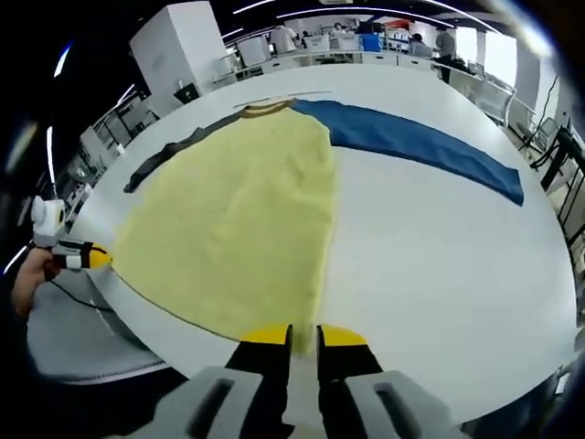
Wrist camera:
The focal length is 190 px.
How far off is the point at 228,175 from whoever took this picture?
(A) 0.238 meters
(B) 0.350 meters
(C) 0.162 meters
(A)

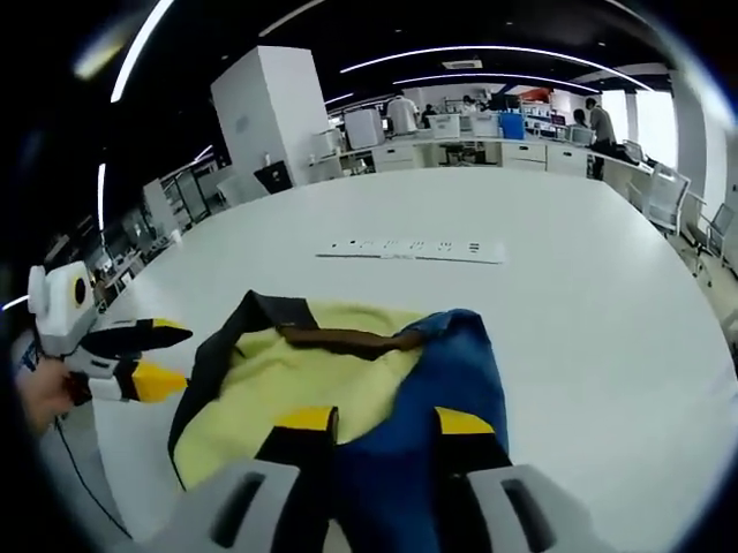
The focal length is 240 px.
How far off is the point at 202,171 from whoever took this picture?
(A) 2.746 meters
(B) 1.696 meters
(C) 7.198 meters
(D) 4.446 meters
(D)

